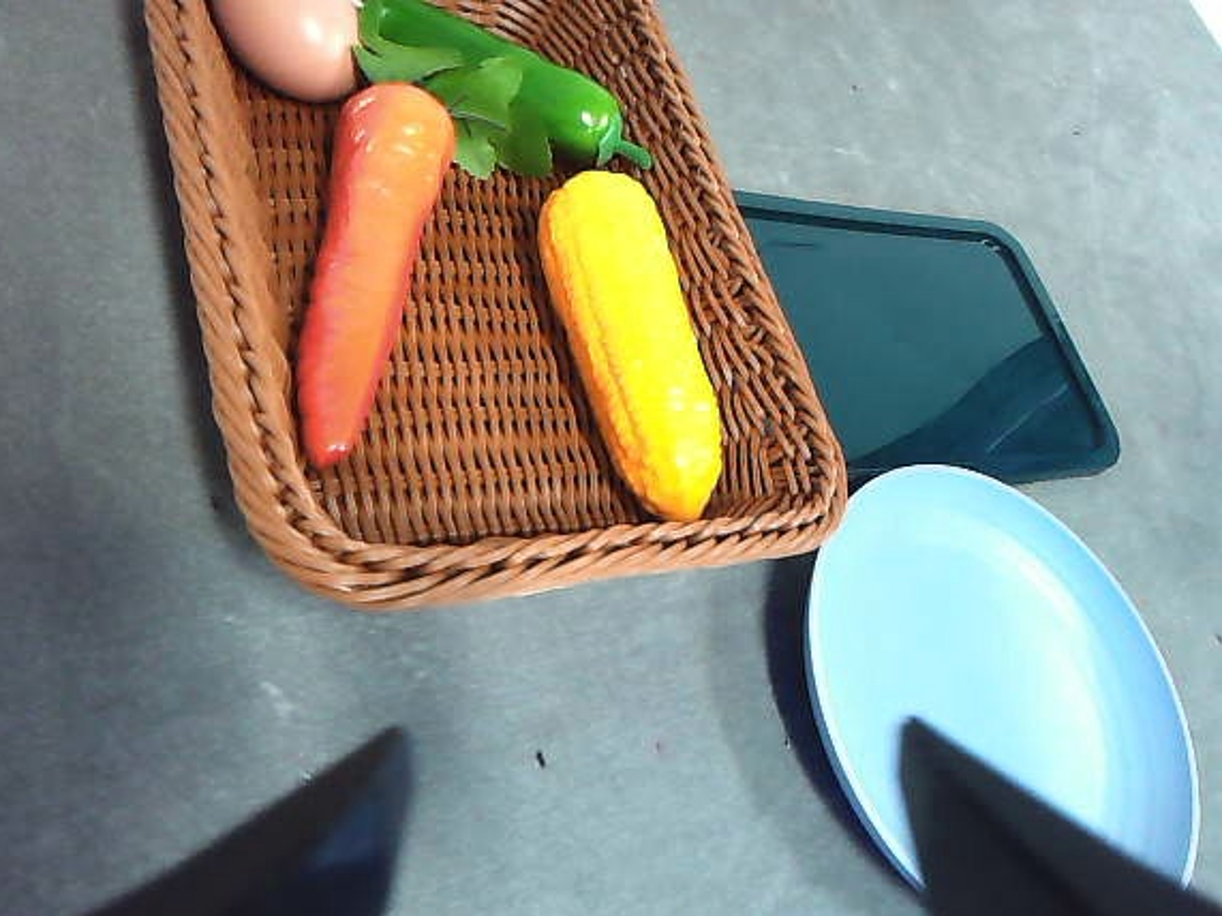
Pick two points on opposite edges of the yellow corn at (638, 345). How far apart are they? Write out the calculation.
Actual span ≈ 4.4 cm
Edge pixels: (579, 366), (695, 327)
Span in pixels = √((695 - 579)² + (366 - 327)²) = 122 px
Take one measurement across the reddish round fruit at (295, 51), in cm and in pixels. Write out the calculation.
Actual span ≈ 4.0 cm
Edge pixels: (234, 51), (349, 51)
Span in pixels = 349 - 234 = 115 px
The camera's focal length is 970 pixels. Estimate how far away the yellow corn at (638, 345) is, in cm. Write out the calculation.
Depth = focal length · actual span / span in pixels = 970 · 4.4 / 122 = 35.0 cm
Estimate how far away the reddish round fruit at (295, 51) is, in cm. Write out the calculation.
Depth = focal length · actual span / span in pixels = 970 · 4.0 / 115 = 33.7 cm
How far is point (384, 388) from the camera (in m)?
0.326
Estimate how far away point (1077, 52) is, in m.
0.796
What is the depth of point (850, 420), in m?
0.449
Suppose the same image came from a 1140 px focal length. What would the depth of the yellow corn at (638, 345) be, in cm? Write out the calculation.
Depth = focal length · actual span / span in pixels = 1140 · 4.4 / 122 = 41.1 cm
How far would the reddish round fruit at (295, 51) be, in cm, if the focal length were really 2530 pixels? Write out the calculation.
Depth = focal length · actual span / span in pixels = 2530 · 4.0 / 115 = 88.0 cm
